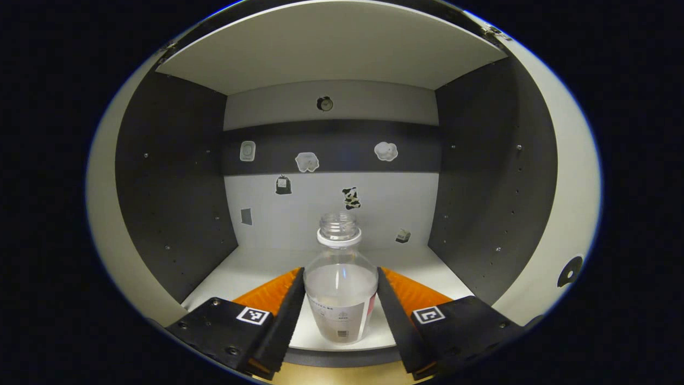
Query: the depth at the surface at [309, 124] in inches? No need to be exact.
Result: 12 inches.
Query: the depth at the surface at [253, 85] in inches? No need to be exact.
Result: 10 inches.
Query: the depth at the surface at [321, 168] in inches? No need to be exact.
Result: 13 inches.
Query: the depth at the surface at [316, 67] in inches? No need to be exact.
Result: 9 inches.
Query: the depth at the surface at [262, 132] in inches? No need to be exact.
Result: 12 inches.
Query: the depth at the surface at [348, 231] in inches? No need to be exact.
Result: 4 inches.
